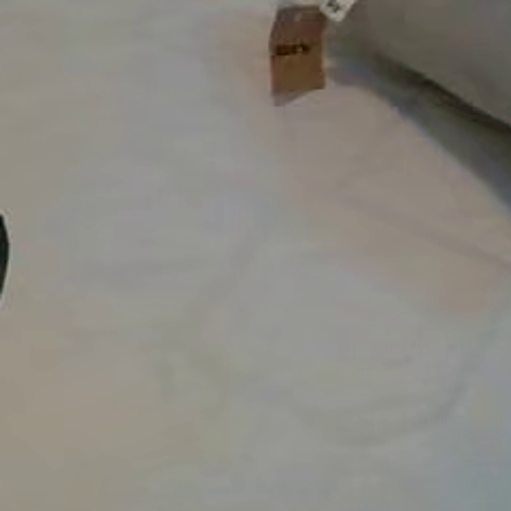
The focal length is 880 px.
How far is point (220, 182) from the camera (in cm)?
43.5
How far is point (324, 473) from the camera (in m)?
0.313
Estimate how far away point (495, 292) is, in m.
0.363
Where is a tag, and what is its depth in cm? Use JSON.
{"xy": [297, 30], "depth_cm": 46.7}
